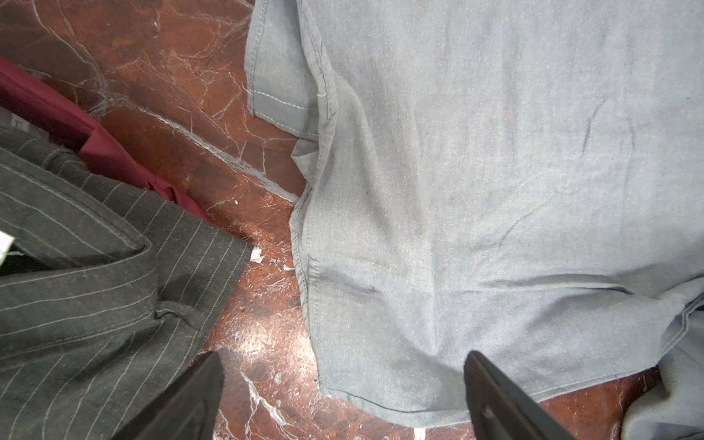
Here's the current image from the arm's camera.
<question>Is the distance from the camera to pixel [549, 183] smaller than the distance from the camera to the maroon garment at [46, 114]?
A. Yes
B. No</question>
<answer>B.</answer>
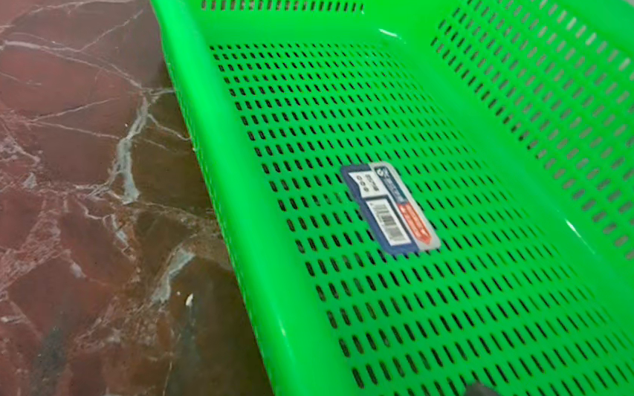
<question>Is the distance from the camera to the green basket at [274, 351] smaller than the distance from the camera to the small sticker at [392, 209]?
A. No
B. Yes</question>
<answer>B.</answer>
